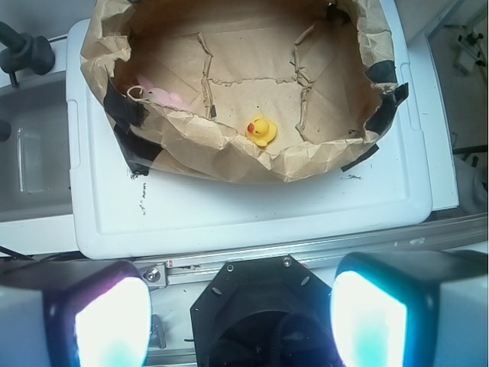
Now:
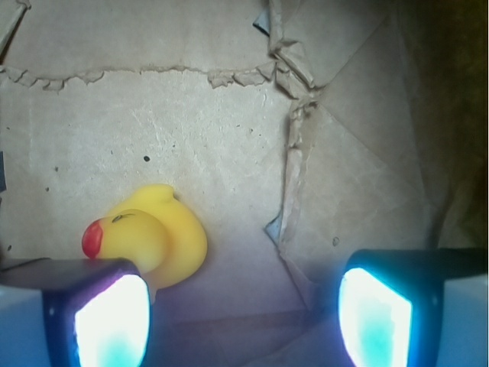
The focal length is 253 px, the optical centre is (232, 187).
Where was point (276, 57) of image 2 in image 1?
[297, 73]
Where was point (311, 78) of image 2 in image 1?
[309, 79]
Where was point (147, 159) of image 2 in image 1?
[258, 106]
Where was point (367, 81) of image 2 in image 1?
[329, 78]
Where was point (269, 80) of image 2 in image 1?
[295, 80]
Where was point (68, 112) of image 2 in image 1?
[233, 93]
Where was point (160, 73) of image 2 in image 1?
[260, 80]
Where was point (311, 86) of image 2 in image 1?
[309, 81]
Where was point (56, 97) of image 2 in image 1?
[229, 88]
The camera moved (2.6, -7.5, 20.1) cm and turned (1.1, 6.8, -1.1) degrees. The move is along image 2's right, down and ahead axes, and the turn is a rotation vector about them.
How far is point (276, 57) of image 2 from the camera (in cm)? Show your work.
Match in image 1: (297, 73)
Lens distortion: small
Without the rotation = (297, 73) rotated by (-1.1, -6.8, 1.1) degrees = (267, 82)
Parallax in y = 82 - 57 = 25 px
Pixels from centre = 82 - 187 = -105 px
Depth = (focal length * move down - pixels from centre * move ahead) / parallax = (253 * (-7.5) - (-105) * 20.1) / 25 = (-1897.5 - (-2110.5)) / 25 = 213 / 25 = 8.5 cm
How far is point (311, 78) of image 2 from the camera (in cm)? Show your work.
Match in image 1: (309, 79)
Lens distortion: small
Without the rotation = (309, 79) rotated by (-1.1, -6.8, 1.1) degrees = (279, 89)
Parallax in x = 279 - 311 = -32 px
Pixels from centre = 279 - 232 = 47 px
Depth = (focal length * move right - pixels from centre * move ahead) / parallax = (253 * 2.6 - 47 * 20.1) / (-32) = (657.8 - 944.7) / (-32) = -286.9 / (-32) = 9.0 cm
